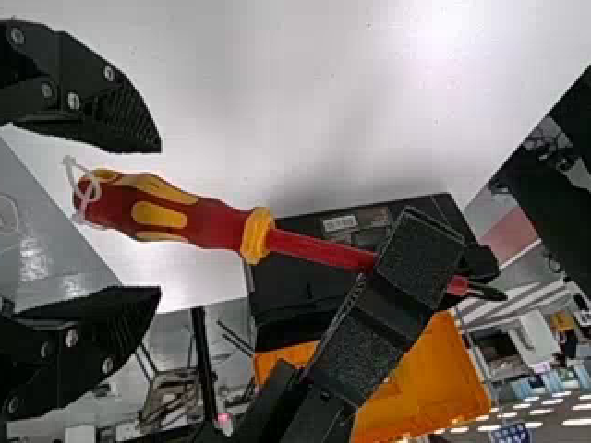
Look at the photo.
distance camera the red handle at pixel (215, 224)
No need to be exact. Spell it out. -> Seventeen centimetres
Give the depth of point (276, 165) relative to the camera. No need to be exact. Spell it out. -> Forty-six centimetres
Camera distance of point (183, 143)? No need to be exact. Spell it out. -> Thirty-nine centimetres
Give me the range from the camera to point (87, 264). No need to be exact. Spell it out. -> Two hundred four centimetres
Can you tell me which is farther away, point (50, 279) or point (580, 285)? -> Point (50, 279)
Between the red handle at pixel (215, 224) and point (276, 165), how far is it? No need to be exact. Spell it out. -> Thirty centimetres
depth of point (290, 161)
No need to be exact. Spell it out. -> Forty-six centimetres
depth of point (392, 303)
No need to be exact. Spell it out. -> Sixteen centimetres
